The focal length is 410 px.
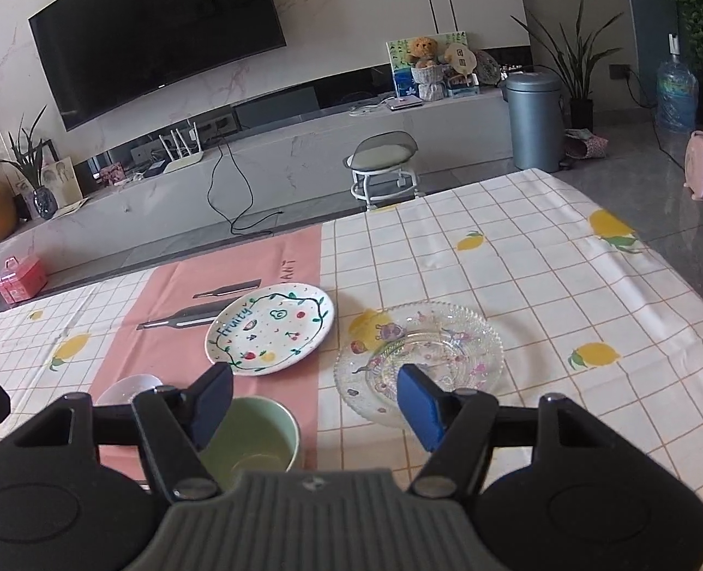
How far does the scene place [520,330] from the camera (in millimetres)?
364

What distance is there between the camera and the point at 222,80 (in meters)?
1.678

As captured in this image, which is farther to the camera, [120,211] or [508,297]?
[120,211]

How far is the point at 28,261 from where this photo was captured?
5.662ft

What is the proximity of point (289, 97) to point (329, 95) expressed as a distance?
18.9 centimetres

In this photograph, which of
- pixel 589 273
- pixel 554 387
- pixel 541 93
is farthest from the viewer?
pixel 541 93

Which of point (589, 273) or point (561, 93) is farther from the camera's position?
point (561, 93)

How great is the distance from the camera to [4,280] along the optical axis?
162.9 cm

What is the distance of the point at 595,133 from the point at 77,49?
2636 millimetres

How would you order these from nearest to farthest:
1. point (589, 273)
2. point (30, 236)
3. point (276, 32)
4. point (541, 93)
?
1. point (589, 273)
2. point (541, 93)
3. point (276, 32)
4. point (30, 236)

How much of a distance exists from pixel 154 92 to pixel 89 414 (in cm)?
206.5

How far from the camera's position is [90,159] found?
1820mm

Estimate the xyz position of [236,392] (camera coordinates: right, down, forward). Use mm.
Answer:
(-109, 104, 375)

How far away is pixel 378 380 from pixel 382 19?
1.785 meters

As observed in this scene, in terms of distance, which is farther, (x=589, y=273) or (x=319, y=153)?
(x=319, y=153)

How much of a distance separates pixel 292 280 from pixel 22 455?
472mm

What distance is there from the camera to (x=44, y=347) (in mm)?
511

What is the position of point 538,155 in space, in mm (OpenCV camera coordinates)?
(785, -531, 1516)

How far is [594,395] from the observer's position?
28.3 centimetres

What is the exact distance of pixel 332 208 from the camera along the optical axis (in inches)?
65.73

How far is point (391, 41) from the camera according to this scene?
1.639 m

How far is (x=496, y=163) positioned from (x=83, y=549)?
6.246 feet

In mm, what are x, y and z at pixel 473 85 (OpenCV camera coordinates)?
(573, -899, 1649)
